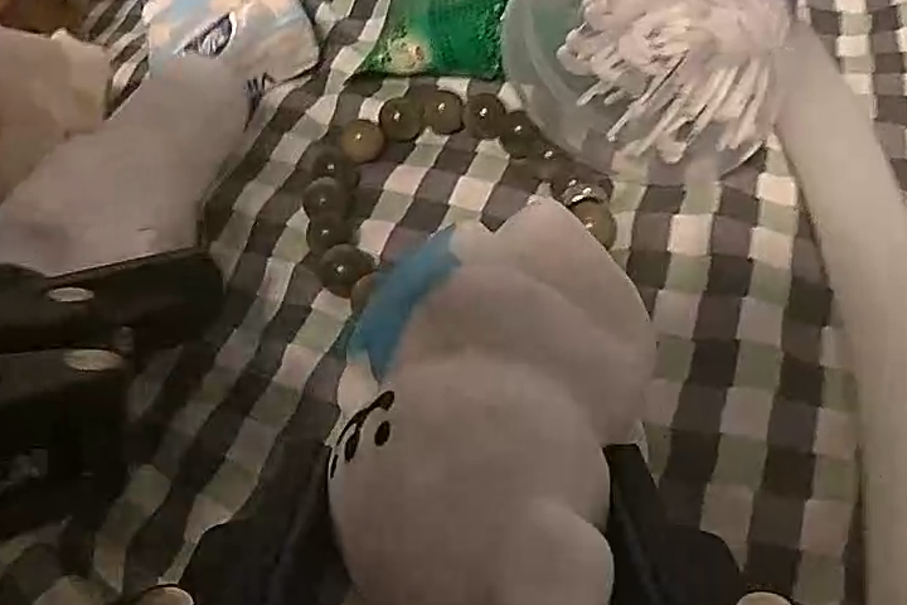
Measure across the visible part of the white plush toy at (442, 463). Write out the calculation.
Physical span ≈ 3.7 cm
Endpoints: (334, 443), (608, 495)
Apparent span = √((608 − 334)² + (495 − 443)²) = 279 px
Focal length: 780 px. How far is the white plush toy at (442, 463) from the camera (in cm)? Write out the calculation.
Distance = focal length × physical span ÷ apparent span = 780 × 3.7 ÷ 279 = 10.3 cm
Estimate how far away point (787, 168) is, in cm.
17.5
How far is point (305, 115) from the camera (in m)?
0.220
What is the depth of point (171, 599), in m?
0.075
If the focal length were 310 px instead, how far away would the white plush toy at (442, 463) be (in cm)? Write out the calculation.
Distance = focal length × physical span ÷ apparent span = 310 × 3.7 ÷ 279 = 4.1 cm
